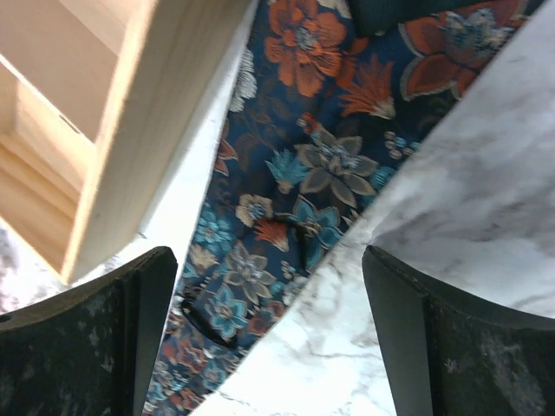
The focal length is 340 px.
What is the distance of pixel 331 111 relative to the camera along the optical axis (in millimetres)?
131

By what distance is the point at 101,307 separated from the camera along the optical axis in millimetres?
89

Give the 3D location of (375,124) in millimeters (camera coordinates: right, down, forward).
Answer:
(35, -32, 125)

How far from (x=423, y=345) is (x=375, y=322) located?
46 millimetres

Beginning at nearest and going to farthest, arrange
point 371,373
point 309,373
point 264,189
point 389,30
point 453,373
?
1. point 453,373
2. point 389,30
3. point 264,189
4. point 371,373
5. point 309,373

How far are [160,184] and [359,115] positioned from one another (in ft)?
0.390

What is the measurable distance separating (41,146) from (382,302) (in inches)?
9.21

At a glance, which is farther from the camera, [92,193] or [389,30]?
[92,193]

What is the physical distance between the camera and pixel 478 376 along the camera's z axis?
0.062 meters

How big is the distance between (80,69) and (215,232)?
99 millimetres

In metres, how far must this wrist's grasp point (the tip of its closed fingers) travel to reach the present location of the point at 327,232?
0.030

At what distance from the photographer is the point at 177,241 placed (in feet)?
0.688

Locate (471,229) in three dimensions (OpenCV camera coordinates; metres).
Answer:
(0.072, 0.007, 0.127)

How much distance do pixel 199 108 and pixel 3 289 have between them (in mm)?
412

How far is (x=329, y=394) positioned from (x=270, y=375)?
43mm

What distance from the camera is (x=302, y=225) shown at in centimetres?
15.5

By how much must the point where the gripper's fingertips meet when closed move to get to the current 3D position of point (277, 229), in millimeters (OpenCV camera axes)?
(5, -11, 7)

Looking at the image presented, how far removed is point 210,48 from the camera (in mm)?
128

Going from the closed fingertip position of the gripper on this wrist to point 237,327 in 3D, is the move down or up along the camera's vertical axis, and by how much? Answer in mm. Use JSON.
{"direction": "down", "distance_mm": 49}

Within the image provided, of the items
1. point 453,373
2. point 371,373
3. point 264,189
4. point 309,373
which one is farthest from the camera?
point 309,373

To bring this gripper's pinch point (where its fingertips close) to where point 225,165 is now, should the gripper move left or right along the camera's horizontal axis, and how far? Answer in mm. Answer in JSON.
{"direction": "left", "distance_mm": 21}

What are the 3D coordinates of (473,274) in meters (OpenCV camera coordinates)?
(0.077, 0.025, 0.134)

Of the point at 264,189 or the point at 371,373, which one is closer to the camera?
the point at 264,189

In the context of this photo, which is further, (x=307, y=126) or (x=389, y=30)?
(x=307, y=126)

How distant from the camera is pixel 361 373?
0.189 m

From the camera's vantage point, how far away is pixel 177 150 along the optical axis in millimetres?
175

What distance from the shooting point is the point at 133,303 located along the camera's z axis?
0.108m
